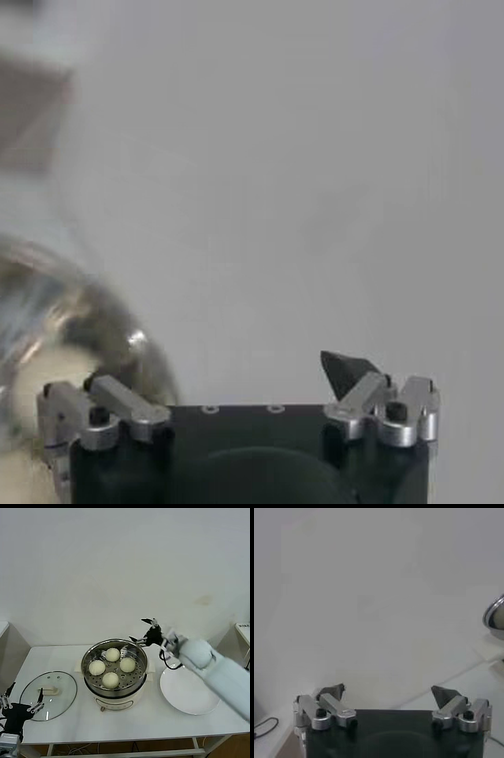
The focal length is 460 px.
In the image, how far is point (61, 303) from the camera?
37.3cm

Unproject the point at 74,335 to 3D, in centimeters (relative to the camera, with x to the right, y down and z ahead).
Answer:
(-14.8, 7.0, 36.6)

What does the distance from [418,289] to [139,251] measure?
40.0 cm

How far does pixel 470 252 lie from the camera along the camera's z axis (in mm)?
399

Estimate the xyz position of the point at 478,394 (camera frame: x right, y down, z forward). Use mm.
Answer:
(187, 119, 390)

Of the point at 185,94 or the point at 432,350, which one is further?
the point at 185,94

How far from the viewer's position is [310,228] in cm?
49.3

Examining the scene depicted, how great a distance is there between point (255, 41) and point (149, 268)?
33.1cm

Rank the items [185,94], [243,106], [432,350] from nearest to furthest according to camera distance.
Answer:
[432,350]
[243,106]
[185,94]

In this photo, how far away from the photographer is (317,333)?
483 mm

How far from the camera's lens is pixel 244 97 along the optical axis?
1.821 ft

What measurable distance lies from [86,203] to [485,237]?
602mm

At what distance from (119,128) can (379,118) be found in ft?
1.40

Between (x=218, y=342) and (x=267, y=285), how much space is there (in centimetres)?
10.4

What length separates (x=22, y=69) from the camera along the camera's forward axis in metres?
0.94

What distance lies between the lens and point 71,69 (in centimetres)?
81.6

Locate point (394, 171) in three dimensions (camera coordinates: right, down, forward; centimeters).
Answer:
(13.3, -7.5, 44.0)

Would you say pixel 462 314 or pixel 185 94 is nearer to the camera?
pixel 462 314

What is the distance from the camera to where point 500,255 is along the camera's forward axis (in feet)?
1.26

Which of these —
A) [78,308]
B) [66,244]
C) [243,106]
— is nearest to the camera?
[78,308]

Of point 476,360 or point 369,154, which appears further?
point 369,154

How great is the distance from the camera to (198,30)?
2.005 ft

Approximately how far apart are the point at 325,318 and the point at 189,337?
0.658 ft
